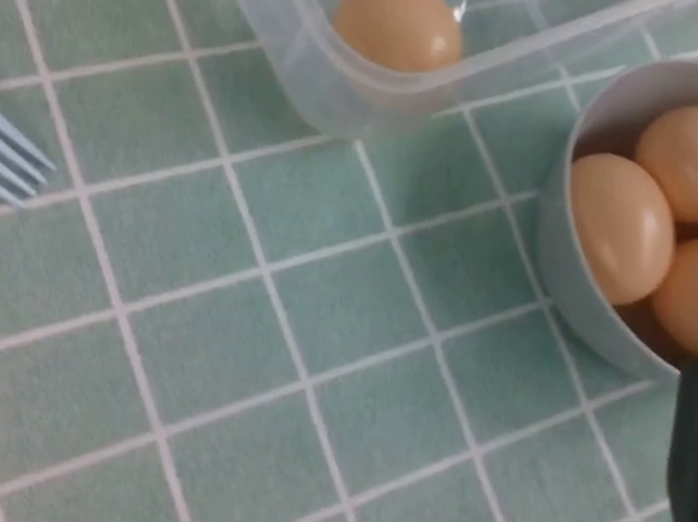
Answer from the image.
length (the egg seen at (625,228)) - 5.0 cm
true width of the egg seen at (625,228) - 3.3 cm
